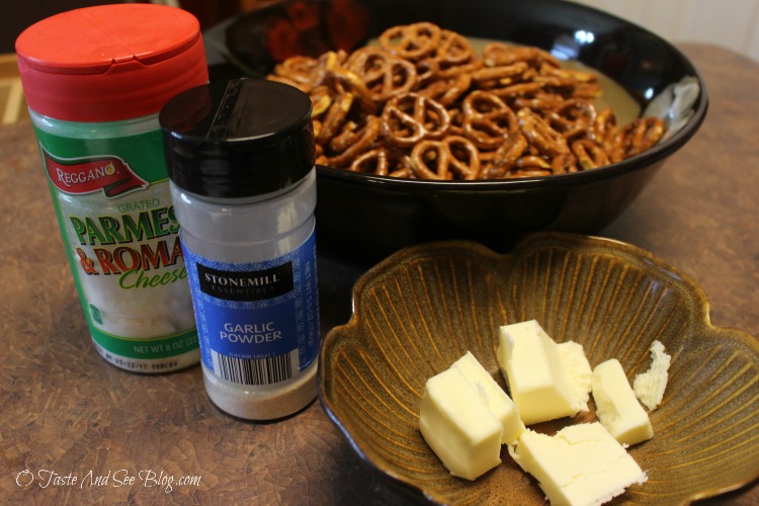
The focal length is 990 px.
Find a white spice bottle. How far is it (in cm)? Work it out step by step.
Pixel: (247, 240)
Edge pixels: (235, 79), (268, 419)
Apparent size = √((268 − 235)² + (419 − 79)²) = 342 px
Actual size ≈ 11.9 cm
Distance from the camera = focal length × actual size / apparent size = 990 × 11.9 / 342 = 34.4 cm
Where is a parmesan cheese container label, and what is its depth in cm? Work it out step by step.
Pixel: (123, 248)
Edge pixels: (91, 139), (160, 371)
Apparent size = √((160 − 91)² + (371 − 139)²) = 242 px
Actual size ≈ 9.1 cm
Distance from the camera = focal length × actual size / apparent size = 990 × 9.1 / 242 = 37.2 cm
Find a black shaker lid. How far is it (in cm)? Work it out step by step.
Pixel: (238, 138)
Edge pixels: (165, 142), (313, 134)
Apparent size = √((313 − 165)² + (142 − 134)²) = 148 px
Actual size ≈ 4.9 cm
Distance from the camera = focal length × actual size / apparent size = 990 × 4.9 / 148 = 32.8 cm
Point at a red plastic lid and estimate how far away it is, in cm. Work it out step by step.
Pixel: (109, 61)
Edge pixels: (20, 73), (204, 51)
Apparent size = √((204 − 20)² + (73 − 51)²) = 185 px
Actual size ≈ 6.4 cm
Distance from the camera = focal length × actual size / apparent size = 990 × 6.4 / 185 = 34.2 cm
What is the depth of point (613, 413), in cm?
37.3
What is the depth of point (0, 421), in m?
0.39
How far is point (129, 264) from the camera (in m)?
0.37
